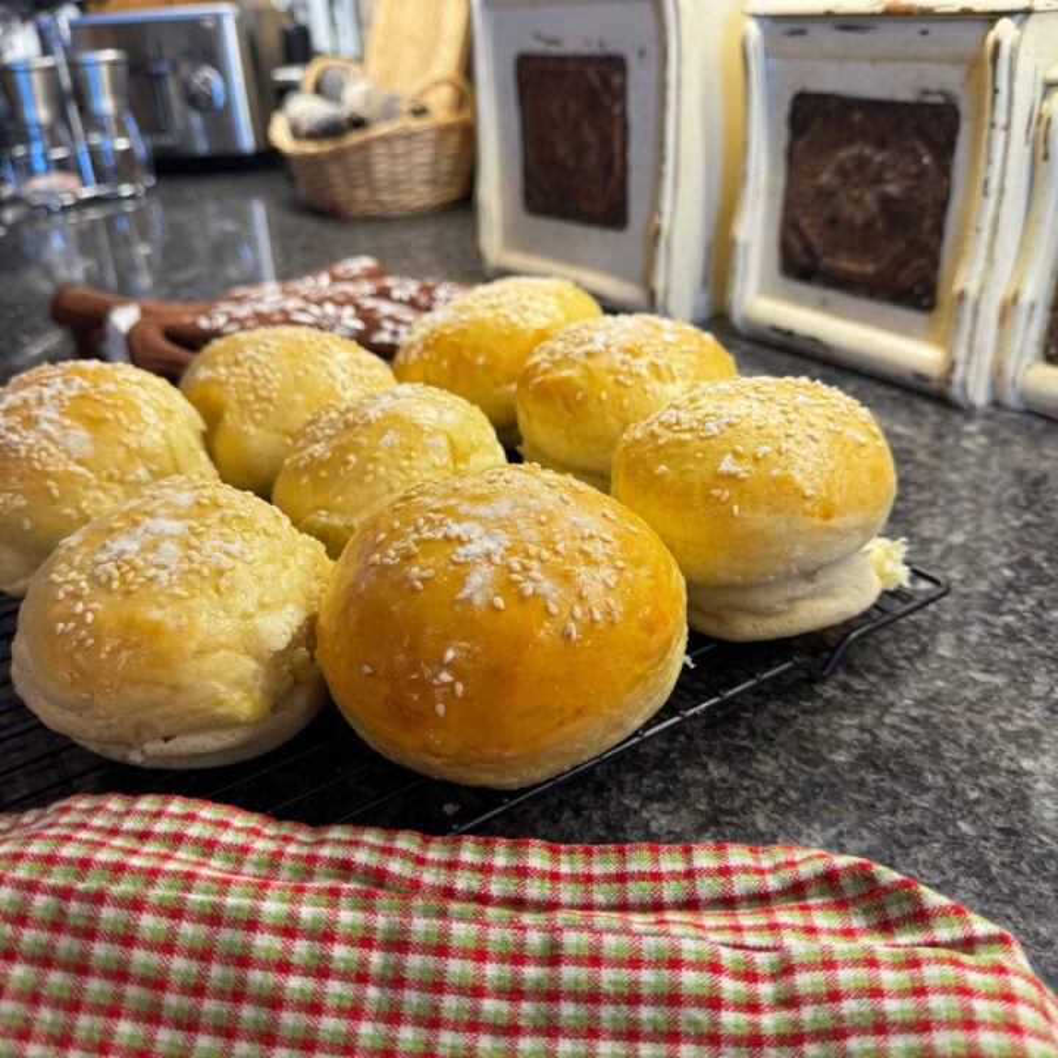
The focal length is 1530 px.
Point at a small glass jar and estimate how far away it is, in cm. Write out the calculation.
Location: (110, 124)
Opposite edges: (91, 52), (130, 194)
Apparent span = √((130 - 91)² + (194 - 52)²) = 147 px
Real span ≈ 9.0 cm
Depth = focal length × real span / apparent span = 1530 × 9.0 / 147 = 93.7 cm
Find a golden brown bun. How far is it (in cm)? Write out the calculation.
Location: (503, 628)
Opposite edges: (318, 654), (685, 601)
Apparent span = √((685 - 318)² + (654 - 601)²) = 371 px
Real span ≈ 11.0 cm
Depth = focal length × real span / apparent span = 1530 × 11.0 / 371 = 45.4 cm
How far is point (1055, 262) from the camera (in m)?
0.572
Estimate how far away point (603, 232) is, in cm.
69.7
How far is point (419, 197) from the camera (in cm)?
86.4
